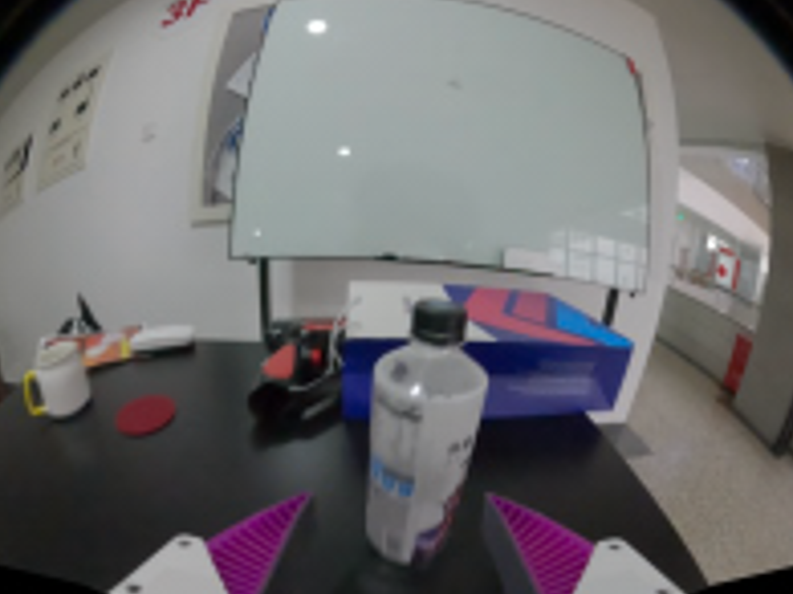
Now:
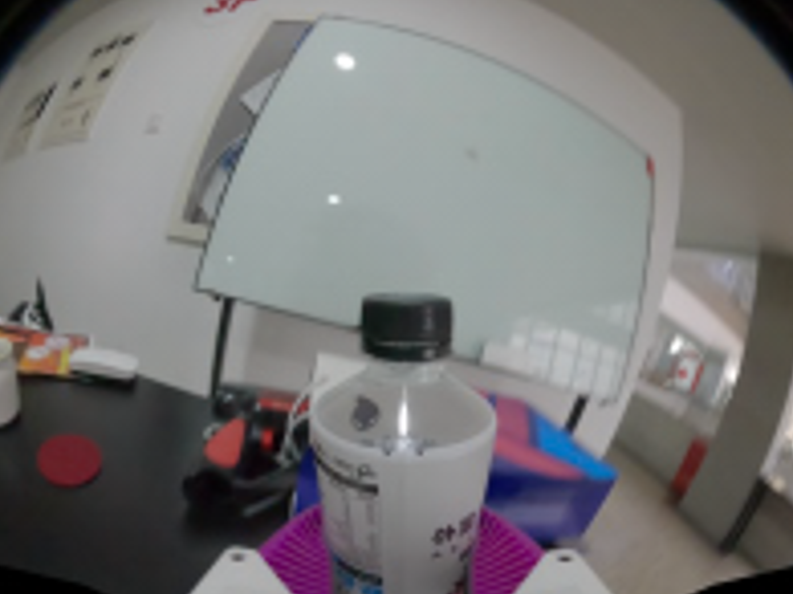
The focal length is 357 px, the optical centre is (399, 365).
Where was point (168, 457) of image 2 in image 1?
[234, 390]
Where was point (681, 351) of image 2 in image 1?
[717, 249]
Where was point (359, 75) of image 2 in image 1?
[334, 38]
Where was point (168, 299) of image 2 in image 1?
[206, 278]
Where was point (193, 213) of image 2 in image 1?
[211, 197]
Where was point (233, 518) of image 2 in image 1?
[296, 422]
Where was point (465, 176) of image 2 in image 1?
[453, 104]
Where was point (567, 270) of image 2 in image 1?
[570, 172]
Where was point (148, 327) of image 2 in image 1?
[193, 308]
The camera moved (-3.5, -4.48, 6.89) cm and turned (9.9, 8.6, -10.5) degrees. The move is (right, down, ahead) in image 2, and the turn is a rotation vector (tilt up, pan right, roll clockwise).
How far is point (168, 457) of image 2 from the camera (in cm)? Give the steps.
Same point in image 1: (234, 390)
Lens distortion: too large to triangulate
Depth ≈ 33.4 cm
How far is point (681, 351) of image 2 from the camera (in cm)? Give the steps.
Same point in image 1: (717, 249)
Lens distortion: too large to triangulate
Depth ≈ 338.3 cm
